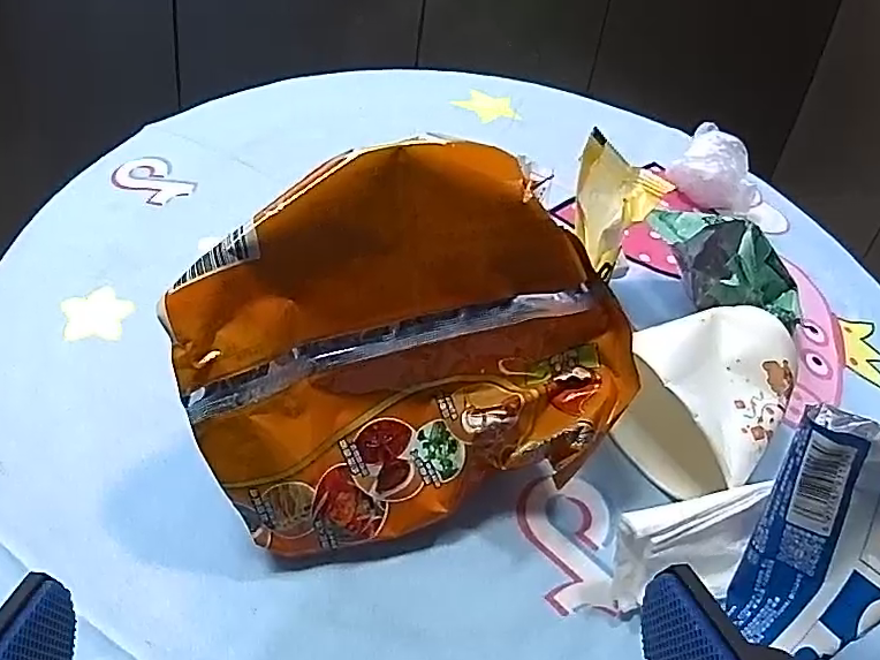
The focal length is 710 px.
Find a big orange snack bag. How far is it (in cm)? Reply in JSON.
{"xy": [394, 350], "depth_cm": 23.6}
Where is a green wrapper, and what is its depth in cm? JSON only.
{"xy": [728, 257], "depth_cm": 30.8}
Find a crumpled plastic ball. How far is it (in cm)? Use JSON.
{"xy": [715, 153], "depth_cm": 40.7}
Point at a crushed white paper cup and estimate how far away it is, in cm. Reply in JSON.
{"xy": [706, 397], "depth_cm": 26.0}
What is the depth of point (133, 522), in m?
0.248
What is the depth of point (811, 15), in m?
1.108
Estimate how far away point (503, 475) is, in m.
0.277
